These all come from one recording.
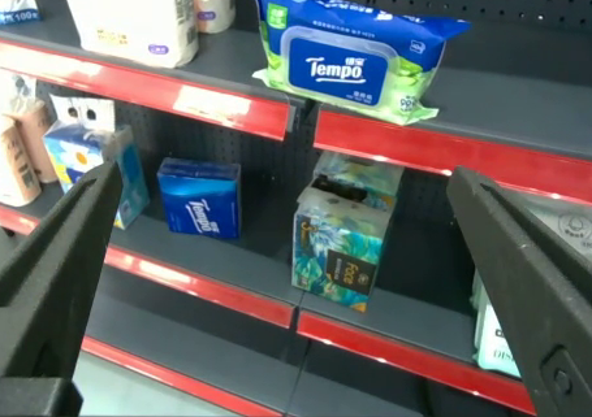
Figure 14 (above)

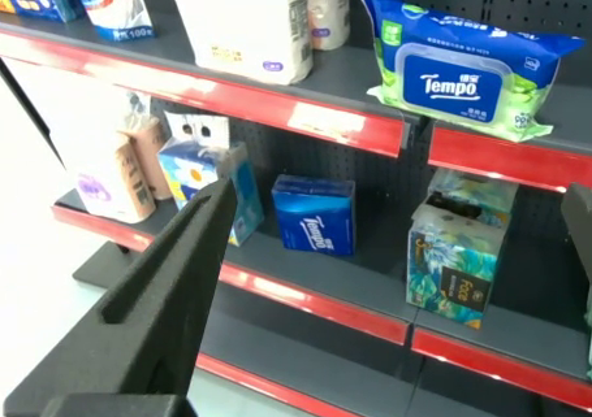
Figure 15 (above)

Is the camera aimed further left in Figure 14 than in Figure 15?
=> No.
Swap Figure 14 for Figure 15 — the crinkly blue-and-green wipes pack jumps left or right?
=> Right.
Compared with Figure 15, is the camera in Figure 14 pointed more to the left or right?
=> Right.
